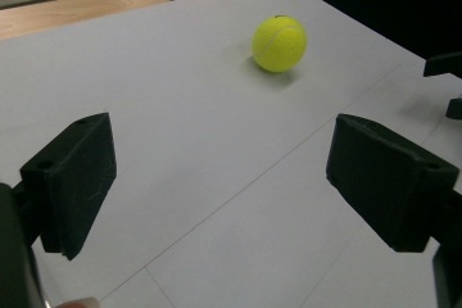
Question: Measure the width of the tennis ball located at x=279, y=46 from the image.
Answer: 63mm

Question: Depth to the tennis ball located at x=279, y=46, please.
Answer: 320mm

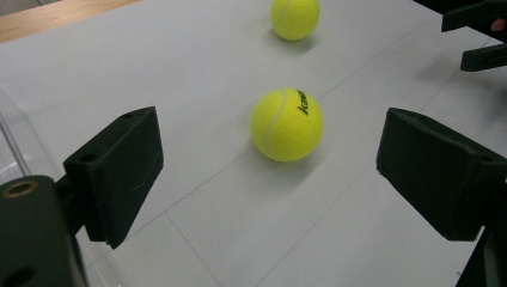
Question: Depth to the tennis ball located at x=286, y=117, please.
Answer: 210mm

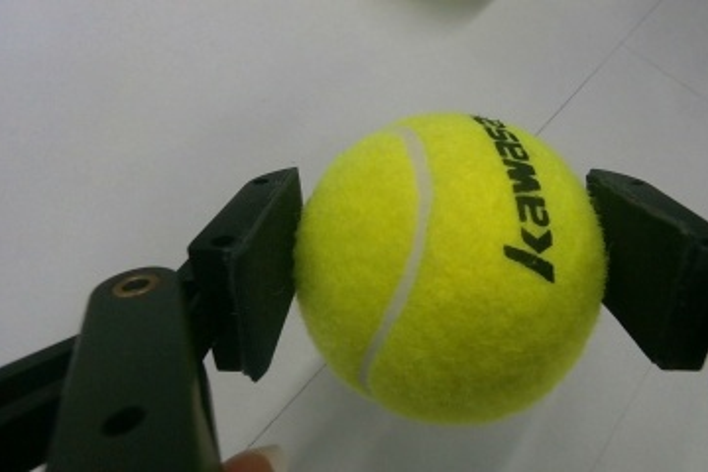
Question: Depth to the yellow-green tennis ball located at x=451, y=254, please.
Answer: 60mm

